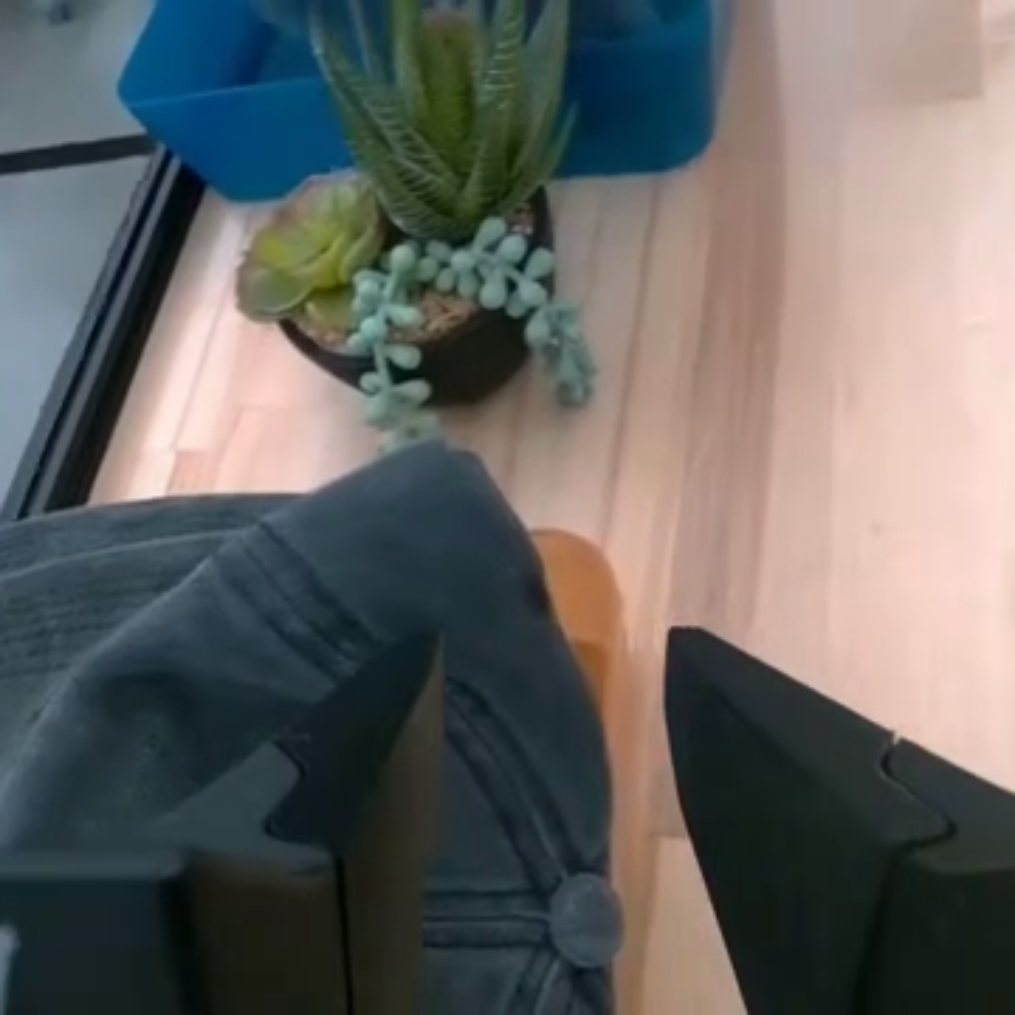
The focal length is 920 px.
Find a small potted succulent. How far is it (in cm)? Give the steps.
Location: (396, 269)
Edges: (261, 230), (548, 210)
Apparent span = sqrt((548 - 261)^2 + (230 - 210)^2) = 288 px
Physical span ≈ 9.5 cm
Depth = focal length * physical span / apparent span = 920 * 9.5 / 288 = 30.3 cm
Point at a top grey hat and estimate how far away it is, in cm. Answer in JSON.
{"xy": [46, 717], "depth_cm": 16.8}
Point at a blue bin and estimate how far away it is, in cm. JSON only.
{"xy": [221, 111], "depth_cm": 37.4}
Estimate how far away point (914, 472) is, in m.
0.280
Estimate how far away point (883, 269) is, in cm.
31.2
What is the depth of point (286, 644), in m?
0.166
